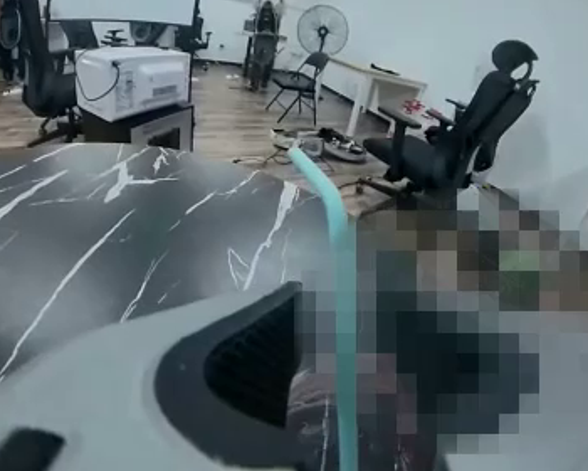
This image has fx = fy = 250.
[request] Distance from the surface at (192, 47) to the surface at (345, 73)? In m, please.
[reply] 2.71 m
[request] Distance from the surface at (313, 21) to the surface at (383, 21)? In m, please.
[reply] 1.06 m
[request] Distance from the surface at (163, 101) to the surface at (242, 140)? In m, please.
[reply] 1.07 m
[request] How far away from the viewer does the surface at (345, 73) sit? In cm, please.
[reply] 362 cm
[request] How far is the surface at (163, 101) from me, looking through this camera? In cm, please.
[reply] 99 cm
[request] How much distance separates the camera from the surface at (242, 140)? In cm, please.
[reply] 202 cm
